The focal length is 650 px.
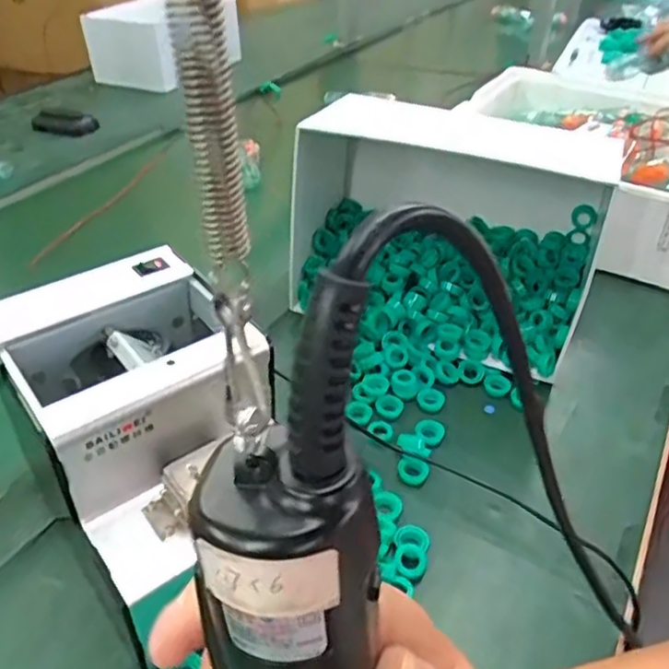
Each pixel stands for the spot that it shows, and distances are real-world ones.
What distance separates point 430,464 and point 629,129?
0.499m

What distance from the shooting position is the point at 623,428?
0.514m

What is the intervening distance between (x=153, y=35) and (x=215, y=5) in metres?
0.206

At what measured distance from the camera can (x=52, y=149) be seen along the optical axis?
3.320 ft

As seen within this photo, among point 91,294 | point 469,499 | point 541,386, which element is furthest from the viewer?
point 541,386

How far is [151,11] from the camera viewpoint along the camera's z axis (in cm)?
113.6

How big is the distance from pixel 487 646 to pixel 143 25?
3.693 ft

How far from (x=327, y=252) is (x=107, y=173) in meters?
0.781

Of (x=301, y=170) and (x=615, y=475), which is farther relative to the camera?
(x=301, y=170)

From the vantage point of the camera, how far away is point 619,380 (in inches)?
22.11

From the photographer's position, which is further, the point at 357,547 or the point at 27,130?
the point at 27,130

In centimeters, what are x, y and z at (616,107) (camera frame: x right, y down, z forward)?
(36.8, -29.6, 84.1)

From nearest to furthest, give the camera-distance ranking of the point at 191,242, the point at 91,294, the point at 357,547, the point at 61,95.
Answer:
the point at 357,547 < the point at 91,294 < the point at 61,95 < the point at 191,242

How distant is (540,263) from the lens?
0.590 metres

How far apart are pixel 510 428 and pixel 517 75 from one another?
27.39 inches

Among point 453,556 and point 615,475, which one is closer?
point 453,556

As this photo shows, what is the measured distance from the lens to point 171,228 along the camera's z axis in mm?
1426

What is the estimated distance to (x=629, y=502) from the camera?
1.493 ft

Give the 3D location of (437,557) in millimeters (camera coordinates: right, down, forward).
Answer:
(66, 143, 414)

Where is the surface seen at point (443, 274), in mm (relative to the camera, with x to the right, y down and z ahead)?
(101, -56, 598)

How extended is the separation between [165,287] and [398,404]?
0.718 ft

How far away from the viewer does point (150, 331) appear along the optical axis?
415 mm

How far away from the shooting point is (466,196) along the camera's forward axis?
23.86 inches
